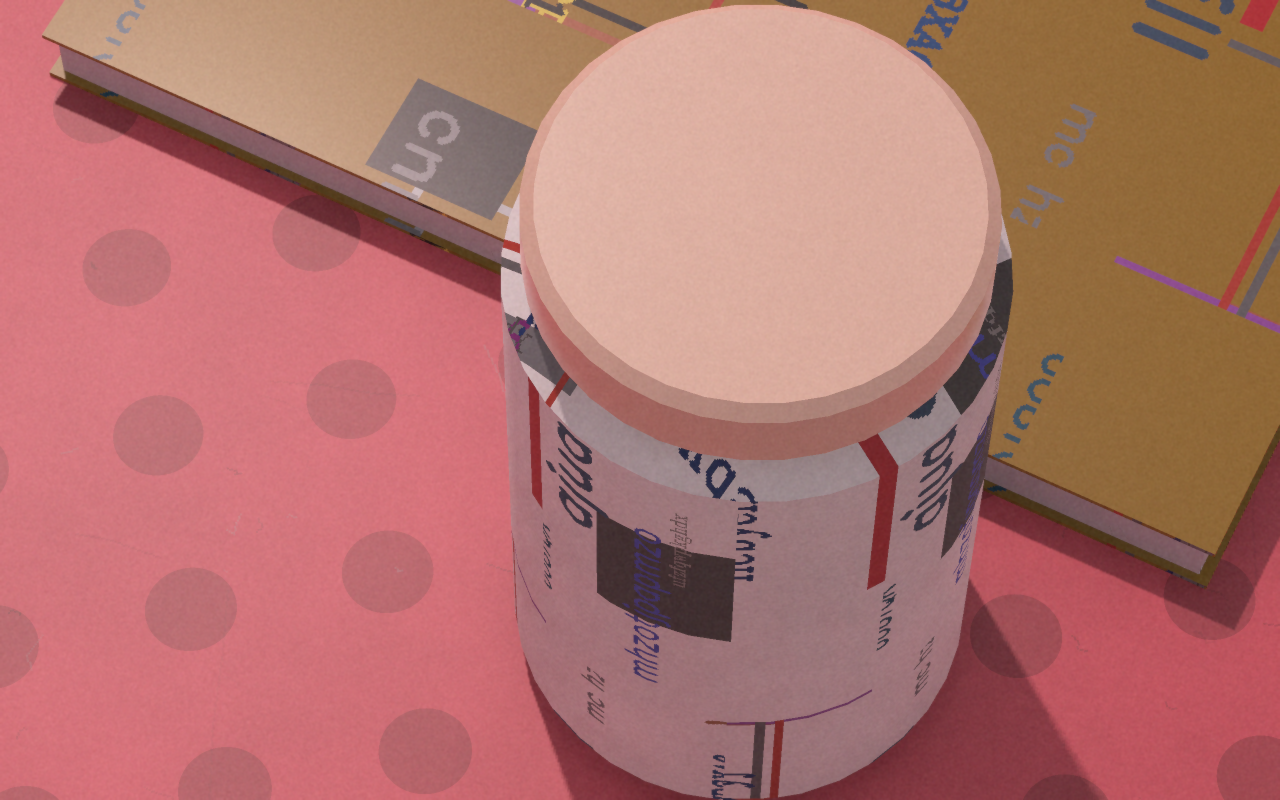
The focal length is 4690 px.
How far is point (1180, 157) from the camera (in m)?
0.786
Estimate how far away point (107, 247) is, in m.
0.792
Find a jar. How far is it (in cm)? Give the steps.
Position in the image: (750, 396)
Opposite edges: (506, 402), (995, 402)
Span in pixels = 995 - 506 = 489 px
Real span ≈ 7.0 cm
Depth = focal length × real span / span in pixels = 4690 × 7.0 / 489 = 67.1 cm
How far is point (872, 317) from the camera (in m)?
0.636
